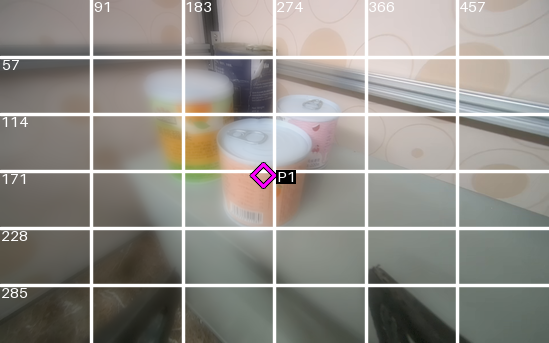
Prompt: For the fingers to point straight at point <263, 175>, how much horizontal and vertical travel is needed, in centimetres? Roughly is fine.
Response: left: 1 and up: 3

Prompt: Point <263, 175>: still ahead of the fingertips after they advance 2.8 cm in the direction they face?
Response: yep

